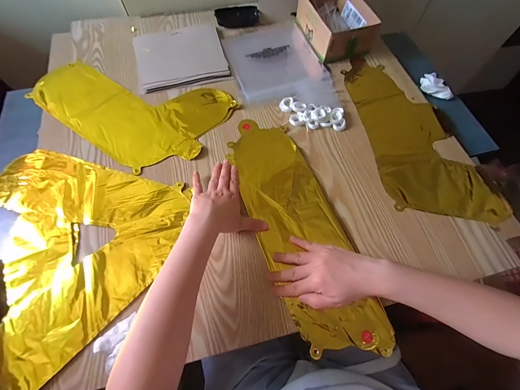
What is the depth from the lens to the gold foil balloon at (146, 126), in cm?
51.3
